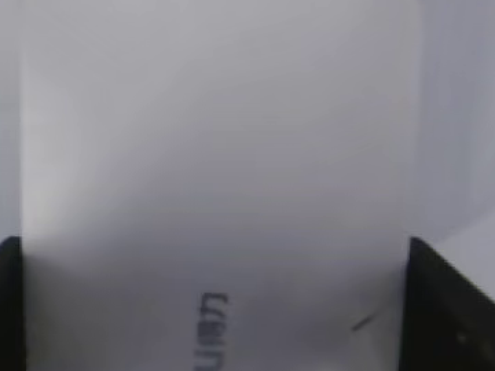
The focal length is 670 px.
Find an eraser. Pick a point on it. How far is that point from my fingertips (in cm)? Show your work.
Where the fingertips would meet: at (209, 276), depth ≈ 12.1 cm
Eraser: at (220, 175), depth ≈ 10.5 cm
Forward = object depth − fingertip depth = 10.5 − 12.1 = -1.6 cm
Right of the fingertips ≈ 0.2 cm
Down from the fingertips ≈ -1.9 cm
Straight-line distance = √(forward² + right² + down²) = √((-1.6)² + 0.2² + (-1.9)²) = 2.5 cm
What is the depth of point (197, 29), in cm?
10.4
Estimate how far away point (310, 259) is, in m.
0.106
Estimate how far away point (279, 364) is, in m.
0.110
